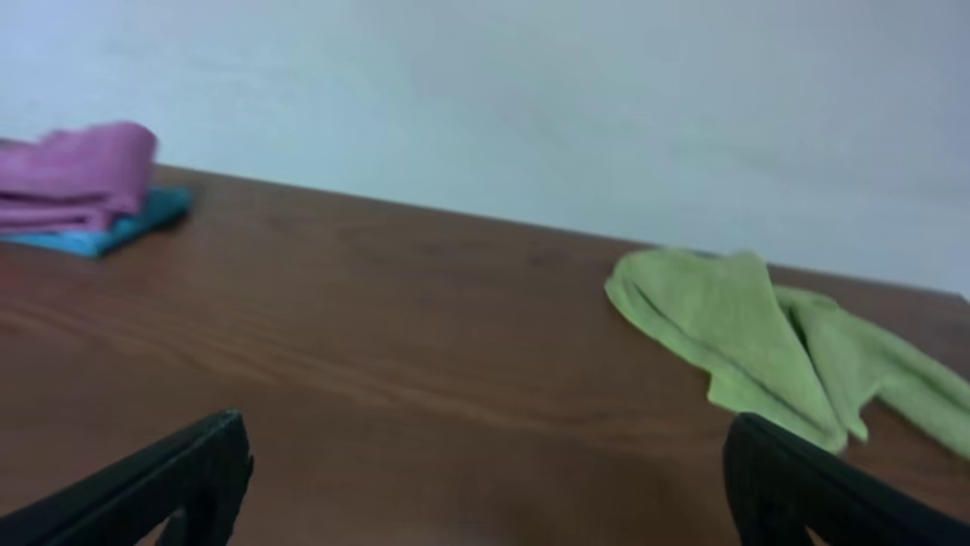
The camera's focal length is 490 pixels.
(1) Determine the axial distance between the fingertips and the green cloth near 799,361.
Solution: roughly 0.279 meters
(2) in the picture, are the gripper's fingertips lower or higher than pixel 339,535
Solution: higher
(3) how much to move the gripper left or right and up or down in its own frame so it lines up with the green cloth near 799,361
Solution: right 0.272 meters and down 0.174 meters
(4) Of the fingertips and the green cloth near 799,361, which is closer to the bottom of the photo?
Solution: the fingertips
